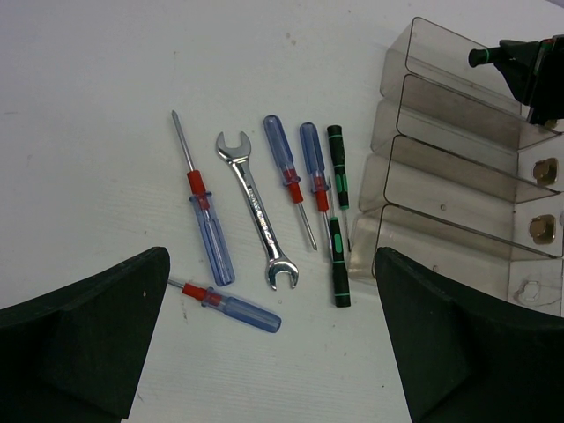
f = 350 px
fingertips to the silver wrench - 24.2 centimetres.
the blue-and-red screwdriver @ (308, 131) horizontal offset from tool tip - Right 3.4 centimetres.
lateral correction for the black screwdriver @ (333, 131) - Right 6.3 centimetres.
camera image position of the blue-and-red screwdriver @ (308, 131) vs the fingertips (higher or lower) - Higher.
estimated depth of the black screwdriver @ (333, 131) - 39.6 centimetres.
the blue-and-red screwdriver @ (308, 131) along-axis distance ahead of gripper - 23.8 centimetres.
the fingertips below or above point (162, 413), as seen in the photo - Above.
